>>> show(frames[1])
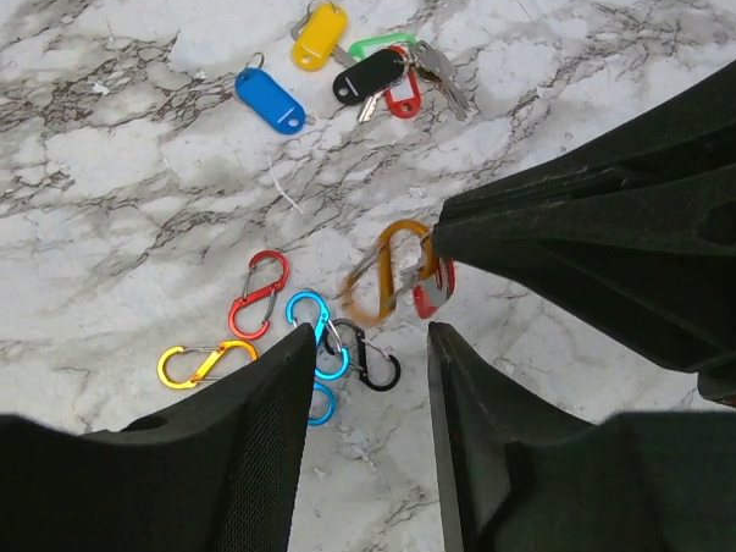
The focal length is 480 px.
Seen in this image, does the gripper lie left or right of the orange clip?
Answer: Right
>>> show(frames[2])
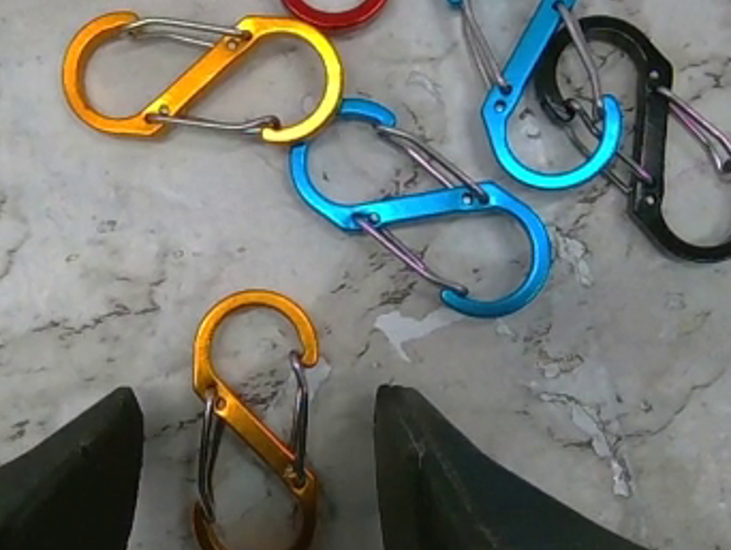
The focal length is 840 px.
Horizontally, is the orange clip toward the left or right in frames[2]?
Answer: Left
